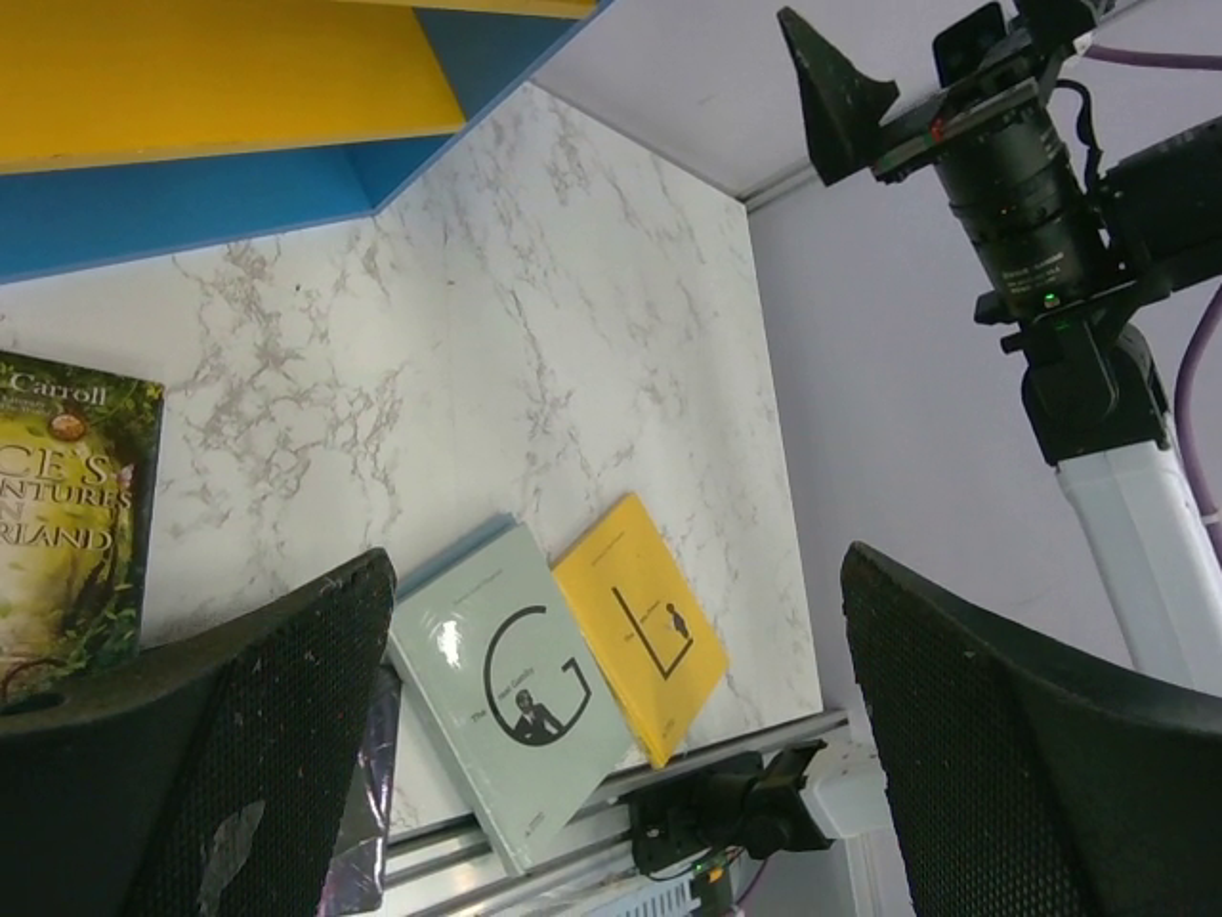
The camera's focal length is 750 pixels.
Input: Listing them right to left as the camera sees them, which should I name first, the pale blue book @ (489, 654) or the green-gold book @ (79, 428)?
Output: the pale blue book
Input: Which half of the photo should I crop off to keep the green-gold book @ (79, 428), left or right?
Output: right
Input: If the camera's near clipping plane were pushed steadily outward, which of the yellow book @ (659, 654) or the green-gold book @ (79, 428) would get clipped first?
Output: the green-gold book
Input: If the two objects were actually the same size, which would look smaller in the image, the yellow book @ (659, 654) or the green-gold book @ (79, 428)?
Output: the yellow book
